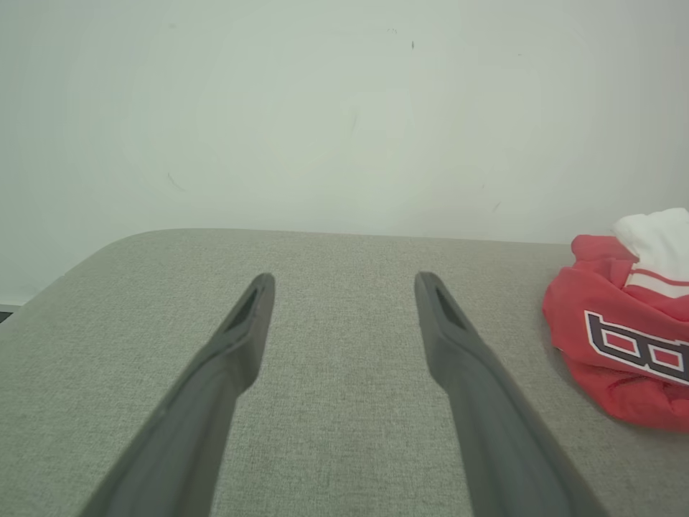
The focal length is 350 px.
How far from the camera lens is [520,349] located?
28.3 cm

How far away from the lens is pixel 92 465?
0.192 meters

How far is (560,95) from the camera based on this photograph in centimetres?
55.8

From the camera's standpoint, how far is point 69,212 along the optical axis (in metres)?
0.631

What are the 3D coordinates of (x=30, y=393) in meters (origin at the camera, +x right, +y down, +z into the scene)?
(-0.225, 0.096, 0.233)

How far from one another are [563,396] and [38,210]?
0.846 meters

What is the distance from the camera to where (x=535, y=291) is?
0.359 metres

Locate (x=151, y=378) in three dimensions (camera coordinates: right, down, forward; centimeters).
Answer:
(-14.0, 8.7, 24.4)

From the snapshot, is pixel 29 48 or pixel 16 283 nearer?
pixel 29 48

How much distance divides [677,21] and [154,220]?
3.007 feet

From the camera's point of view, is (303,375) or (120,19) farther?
(120,19)

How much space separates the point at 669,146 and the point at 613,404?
0.599 meters

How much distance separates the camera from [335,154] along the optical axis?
0.597m

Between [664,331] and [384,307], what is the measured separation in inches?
7.89

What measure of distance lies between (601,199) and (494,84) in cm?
29.8

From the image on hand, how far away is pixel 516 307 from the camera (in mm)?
331

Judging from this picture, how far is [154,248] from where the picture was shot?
431 mm

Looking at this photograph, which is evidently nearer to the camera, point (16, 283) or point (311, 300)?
point (311, 300)

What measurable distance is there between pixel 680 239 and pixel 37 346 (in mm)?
514

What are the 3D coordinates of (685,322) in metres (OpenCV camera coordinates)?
(0.222, 0.041, 0.217)

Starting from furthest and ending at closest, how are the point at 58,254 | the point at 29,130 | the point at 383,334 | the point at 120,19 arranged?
1. the point at 58,254
2. the point at 29,130
3. the point at 120,19
4. the point at 383,334

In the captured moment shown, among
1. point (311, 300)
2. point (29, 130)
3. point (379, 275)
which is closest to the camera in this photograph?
point (311, 300)

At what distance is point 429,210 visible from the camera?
0.639 m
